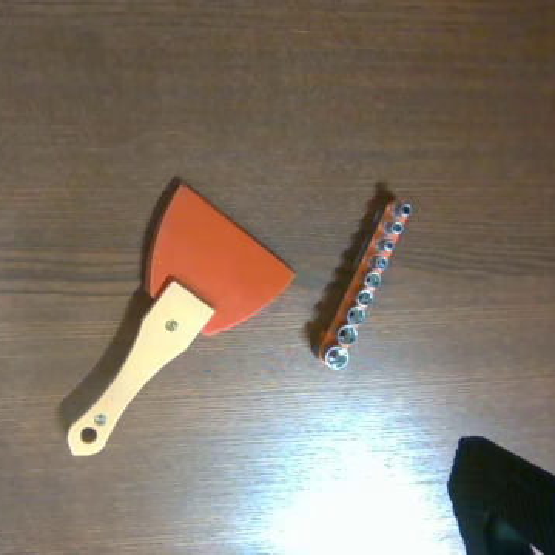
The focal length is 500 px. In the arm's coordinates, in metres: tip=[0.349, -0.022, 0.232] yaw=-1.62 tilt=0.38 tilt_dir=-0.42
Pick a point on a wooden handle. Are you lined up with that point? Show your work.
Wooden handle: pixel (178, 315)
Going straight down, the gripper lands at: (156, 305)
Gap right in the picture ≈ 0.013 m
Gap up in the picture ≈ -0.006 m
Picture right, in the arm's axes = (cos(yaw), sin(yaw)) = (cos(-1.62), sin(-1.62)) = (-0.049, -0.999)
Picture up, in the arm's axes = (-sin(yaw), cos(yaw)) = (0.999, -0.049)
Move = gap right * picture right + gap up * picture up = 0.013 * (-0.049, -0.999) + (-0.006) * (0.999, -0.049) = (-0.007, -0.013) m
Target = tip + move = (0.349, -0.022) + (-0.007, -0.013) = (0.342, -0.035) m
Length of the move = sqrt((-0.007)^2 + (-0.013)^2) = 0.015 m
Lined up (within 0.02 m)? 0.015 < 0.02, so yes
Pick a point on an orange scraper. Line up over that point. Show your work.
Orange scraper: pixel (216, 276)
Going straight down, the gripper lands at: (156, 305)
Gap right in the picture ≈ 0.039 m
Gap up in the picture ≈ 0.017 m
Picture right, in the arm's axes = (cos(yaw), sin(yaw)) = (cos(-1.62), sin(-1.62)) = (-0.049, -0.999)
Picture up, in the arm's axes = (-sin(yaw), cos(yaw)) = (0.999, -0.049)
Move = gap right * picture right + gap up * picture up = 0.039 * (-0.049, -0.999) + 0.017 * (0.999, -0.049) = (0.015, -0.040) m
Target = tip + move = (0.349, -0.022) + (0.015, -0.040) = (0.364, -0.062) m
Length of the move = sqrt(0.015^2 + (-0.040)^2) = 0.043 m
Lined up already (within 0.02 m)? 0.043 >= 0.02, so no
